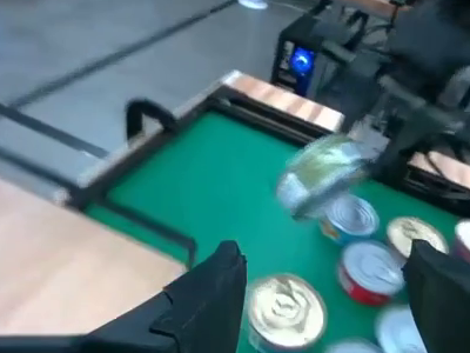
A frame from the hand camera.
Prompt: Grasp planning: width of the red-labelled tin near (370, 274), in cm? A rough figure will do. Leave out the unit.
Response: 9

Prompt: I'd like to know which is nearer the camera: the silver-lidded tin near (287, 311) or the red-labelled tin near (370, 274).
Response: silver-lidded tin

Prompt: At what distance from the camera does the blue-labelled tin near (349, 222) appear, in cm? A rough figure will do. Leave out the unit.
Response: 55

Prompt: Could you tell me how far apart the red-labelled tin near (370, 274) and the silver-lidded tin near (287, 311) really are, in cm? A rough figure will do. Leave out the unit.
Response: 13

